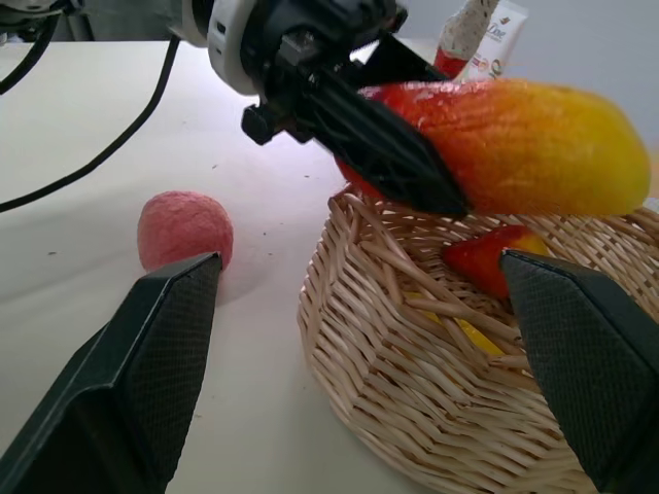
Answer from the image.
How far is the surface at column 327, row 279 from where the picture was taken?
I'd estimate 195 mm.
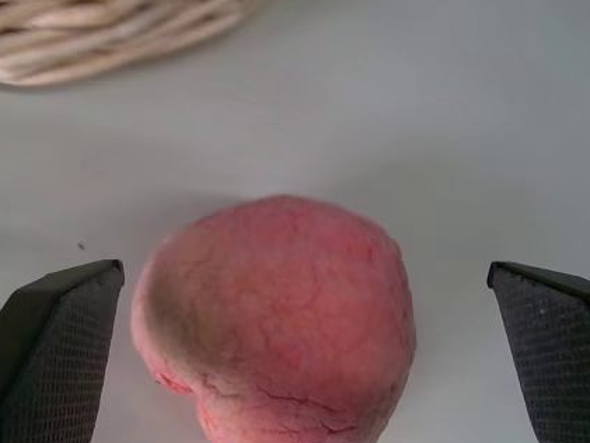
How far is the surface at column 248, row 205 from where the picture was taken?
I'd estimate 111 mm.
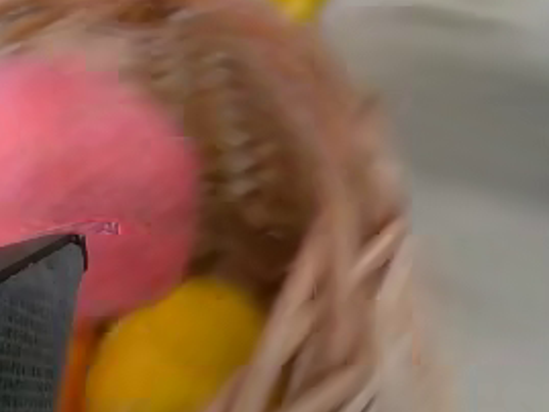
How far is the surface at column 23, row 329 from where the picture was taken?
I'd estimate 83 mm.
